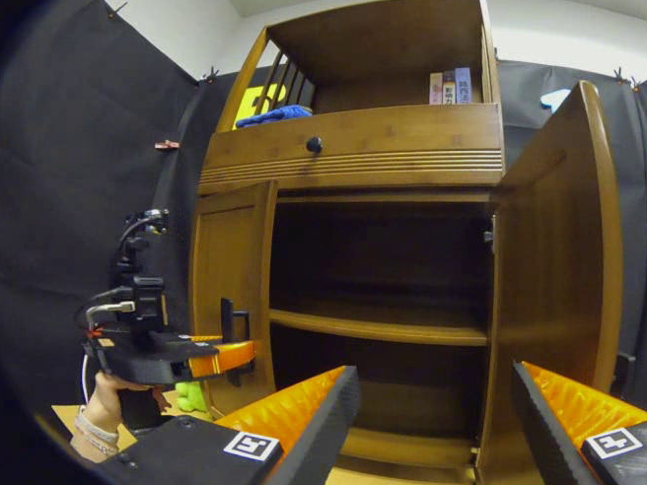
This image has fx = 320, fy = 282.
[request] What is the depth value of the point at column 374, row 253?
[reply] About 78.9 cm from the camera.
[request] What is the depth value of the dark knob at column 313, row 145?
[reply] About 48.6 cm from the camera.
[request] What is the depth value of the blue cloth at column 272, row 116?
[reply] About 61.3 cm from the camera.
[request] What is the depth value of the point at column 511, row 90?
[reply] About 84.8 cm from the camera.
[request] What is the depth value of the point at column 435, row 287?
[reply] About 71.2 cm from the camera.
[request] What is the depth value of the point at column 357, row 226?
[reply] About 82.0 cm from the camera.
